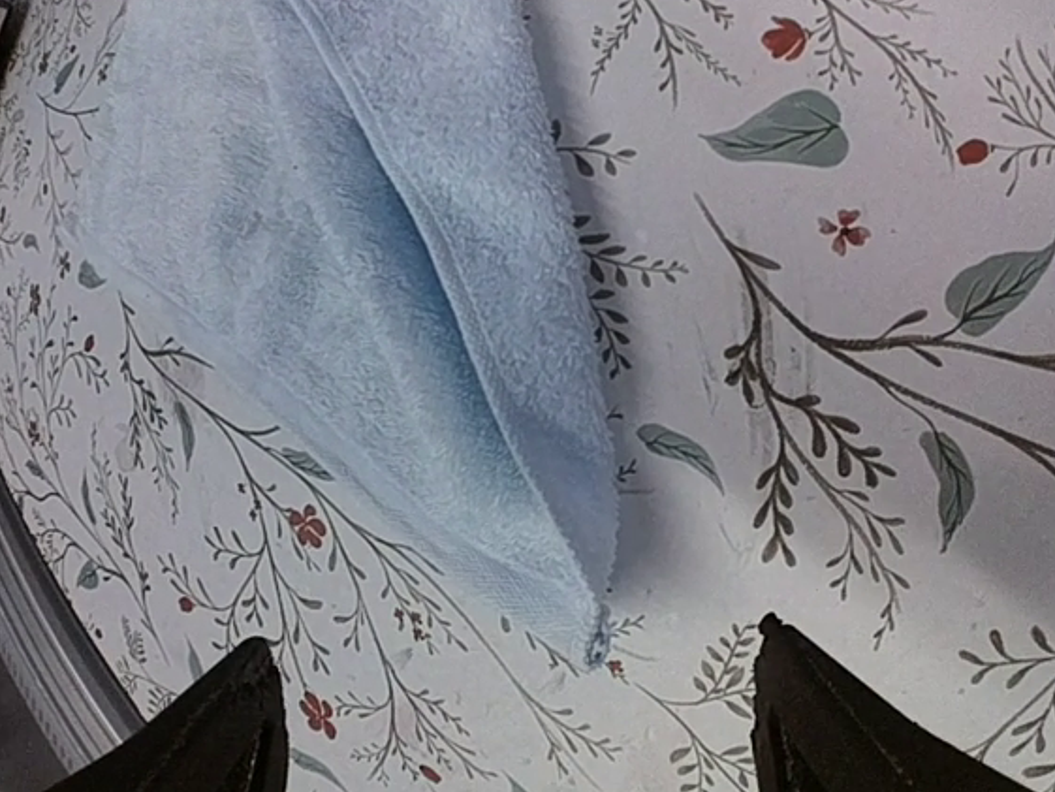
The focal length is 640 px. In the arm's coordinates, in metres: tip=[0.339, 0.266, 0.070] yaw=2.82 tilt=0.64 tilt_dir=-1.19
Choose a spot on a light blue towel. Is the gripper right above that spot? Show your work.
Light blue towel: at (326, 187)
Spot straight below the gripper: (607, 586)
Error right in the image ≈ -0.080 m
Error up in the image ≈ 0.101 m
Image right, in the arm's axes = (cos(yaw), sin(yaw)) = (cos(2.82), sin(2.82)) = (-0.949, 0.316)
Image up, in the arm's axes = (-sin(yaw), cos(yaw)) = (-0.316, -0.949)
Move = error right × image right + error up × image up = -0.080 × (-0.949, 0.316) + 0.101 × (-0.316, -0.949) = (0.044, -0.121) m
New position = tip + move = (0.339, 0.266) + (0.044, -0.121) = (0.383, 0.145) m
Length of the move = √(0.044² + (-0.121)²) = 0.129 m
Lined up (within 0.02 m)? 0.129 ≥ 0.02, so no
